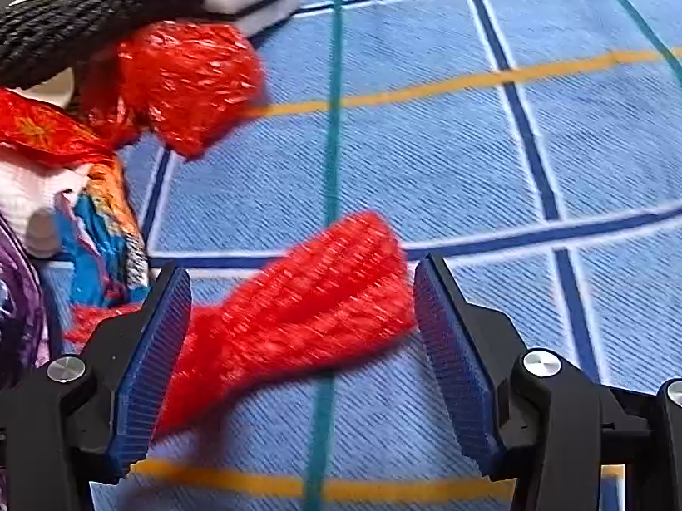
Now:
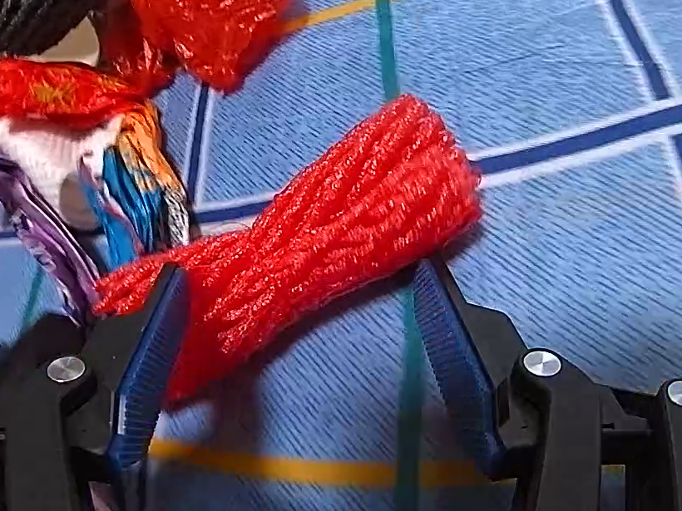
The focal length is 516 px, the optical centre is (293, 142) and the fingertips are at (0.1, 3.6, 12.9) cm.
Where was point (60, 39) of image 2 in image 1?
[46, 79]
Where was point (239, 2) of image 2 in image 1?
[217, 83]
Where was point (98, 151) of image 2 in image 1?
[74, 193]
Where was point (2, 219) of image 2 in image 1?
out of view
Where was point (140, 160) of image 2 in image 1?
[108, 207]
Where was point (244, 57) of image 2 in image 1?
[210, 132]
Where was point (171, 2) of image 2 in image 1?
[158, 71]
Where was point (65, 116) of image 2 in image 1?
[38, 152]
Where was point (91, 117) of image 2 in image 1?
[63, 159]
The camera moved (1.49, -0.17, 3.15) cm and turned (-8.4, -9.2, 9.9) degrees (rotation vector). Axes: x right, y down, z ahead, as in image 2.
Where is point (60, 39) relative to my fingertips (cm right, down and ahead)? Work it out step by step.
In image 1: (46, 79)
Lens distortion: large, but it has little effect on this depth
With the camera's turn undone = (46, 79) rotated by (8.4, 9.2, -9.9) degrees = (124, 42)
Shift in x = 124 - 60 = 64 px
Pixels from centre = 124 - 293 = -169 px
Depth = (focal length · move right - pixels from centre · move ahead) / shift = (516 · 1.49 - (-169) · 3.15) / 64 = (768.84 - (-532.35)) / 64 = 1301.19 / 64 = 20.3 cm
Right of the camera ≈ -10.1 cm
Down from the camera ≈ -4.5 cm
From the fingertips = (right, down, depth) - fingertips = (-10.1, -4.5, 20.3) - (0.1, 3.6, 12.9) = (-10.2, -8.1, 7.4) cm
Between the fingers? no
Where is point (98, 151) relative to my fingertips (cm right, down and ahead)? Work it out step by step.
In image 1: (74, 193)
Lens distortion: too large to triangulate
Depth ≈ 18.2 cm
Right of the camera ≈ -7.2 cm
Down from the camera ≈ 0.3 cm
From the fingertips = (right, down, depth) - fingertips = (-7.2, 0.3, 18.2) - (0.1, 3.6, 12.9) = (-7.3, -3.3, 5.3) cm
Between the fingers? no
